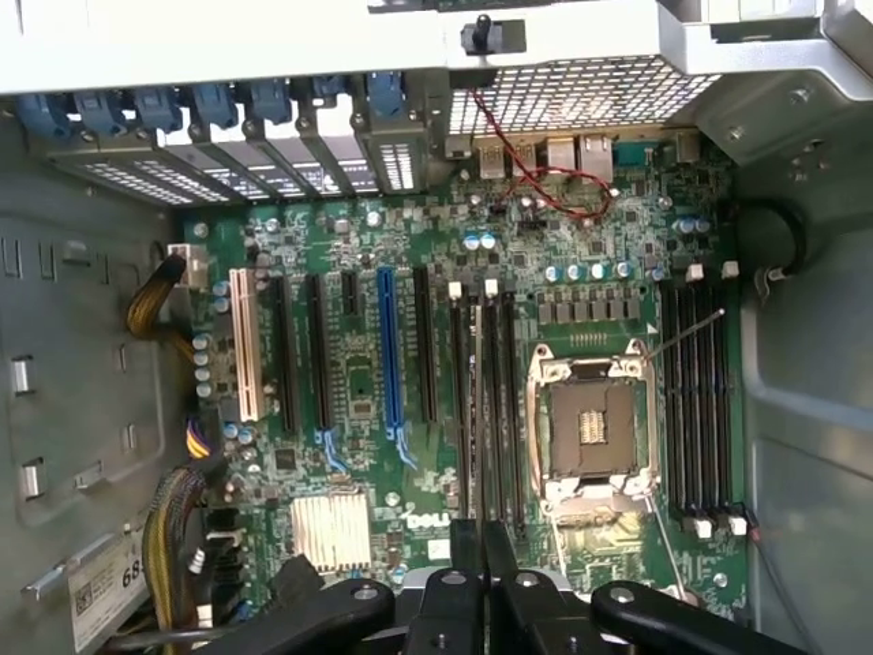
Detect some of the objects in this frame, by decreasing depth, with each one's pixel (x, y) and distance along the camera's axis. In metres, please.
black RAM slot: [675, 471]; 0.319 m
black RAM slot: [722, 380]; 0.315 m
black RAM slot: [509, 363]; 0.315 m
black RAM slot: [491, 310]; 0.313 m
black RAM slot: [459, 313]; 0.312 m
black RAM slot: [424, 326]; 0.312 m
black RAM slot: [285, 356]; 0.309 m
green computer motherboard: [394, 332]; 0.307 m
blue expansion slot: [385, 276]; 0.307 m
black RAM slot: [349, 280]; 0.306 m
black RAM slot: [314, 284]; 0.305 m
white PCI slot: [242, 281]; 0.299 m
multicolored cable bundle: [198, 448]; 0.280 m
blue plastic clip: [270, 98]; 0.189 m
blue plastic clip: [156, 108]; 0.189 m
blue plastic clip: [383, 89]; 0.189 m
blue plastic clip: [101, 112]; 0.189 m
blue plastic clip: [214, 103]; 0.188 m
blue plastic clip: [44, 115]; 0.186 m

